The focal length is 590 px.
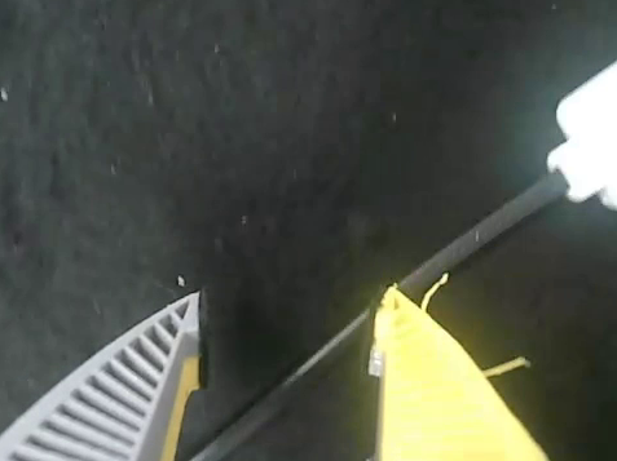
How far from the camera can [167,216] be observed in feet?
0.427

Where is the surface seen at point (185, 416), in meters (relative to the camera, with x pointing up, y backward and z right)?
(-0.043, -0.133, -0.028)

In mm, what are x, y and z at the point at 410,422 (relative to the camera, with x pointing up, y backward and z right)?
(-28, -87, 15)

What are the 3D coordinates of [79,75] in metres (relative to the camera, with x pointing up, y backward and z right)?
(0.034, -0.127, -0.051)

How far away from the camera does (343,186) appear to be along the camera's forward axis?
136mm

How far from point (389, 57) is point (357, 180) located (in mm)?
29

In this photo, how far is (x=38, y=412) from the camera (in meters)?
0.086

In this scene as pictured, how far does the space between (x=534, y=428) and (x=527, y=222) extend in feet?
0.155

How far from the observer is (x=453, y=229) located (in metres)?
0.139

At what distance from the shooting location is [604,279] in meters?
0.142

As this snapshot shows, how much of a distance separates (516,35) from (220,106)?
7.0cm

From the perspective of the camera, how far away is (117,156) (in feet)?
0.422

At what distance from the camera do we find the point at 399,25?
137 mm

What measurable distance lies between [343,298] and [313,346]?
0.043 feet

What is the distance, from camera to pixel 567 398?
14.1 centimetres

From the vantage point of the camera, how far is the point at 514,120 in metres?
0.140

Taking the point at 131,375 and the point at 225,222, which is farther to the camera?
the point at 225,222

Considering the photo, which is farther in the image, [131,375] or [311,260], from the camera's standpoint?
[311,260]

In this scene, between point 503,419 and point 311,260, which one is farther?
point 311,260

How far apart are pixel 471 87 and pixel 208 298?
7.7 centimetres

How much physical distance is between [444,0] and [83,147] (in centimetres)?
8.8
